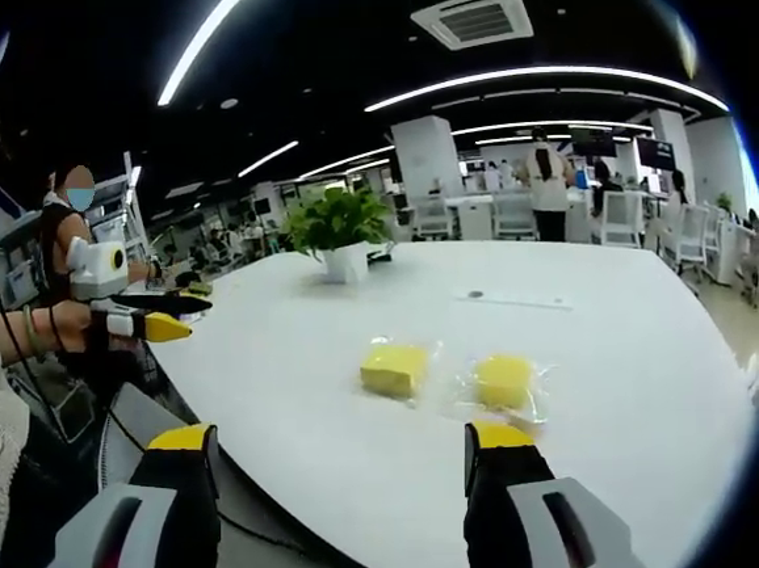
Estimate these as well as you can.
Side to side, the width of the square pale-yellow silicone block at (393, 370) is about 9.4 cm.
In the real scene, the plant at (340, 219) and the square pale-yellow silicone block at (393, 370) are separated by 55.7 cm, point to point.
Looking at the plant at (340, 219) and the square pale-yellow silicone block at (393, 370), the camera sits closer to the square pale-yellow silicone block.
